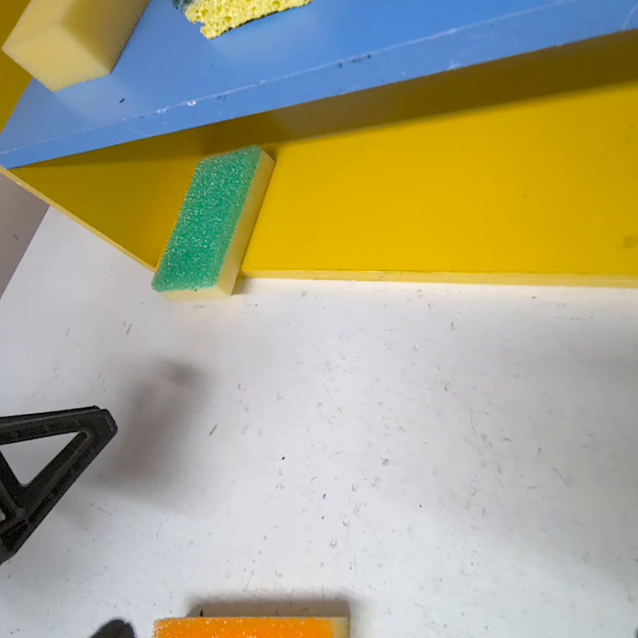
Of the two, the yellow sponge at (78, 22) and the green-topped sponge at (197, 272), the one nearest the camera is the yellow sponge.
